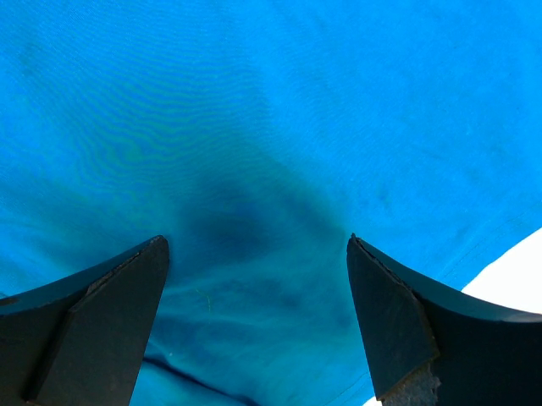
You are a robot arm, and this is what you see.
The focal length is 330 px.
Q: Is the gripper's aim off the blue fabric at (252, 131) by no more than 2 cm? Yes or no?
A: no
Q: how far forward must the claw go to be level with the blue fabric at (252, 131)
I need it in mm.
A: 41
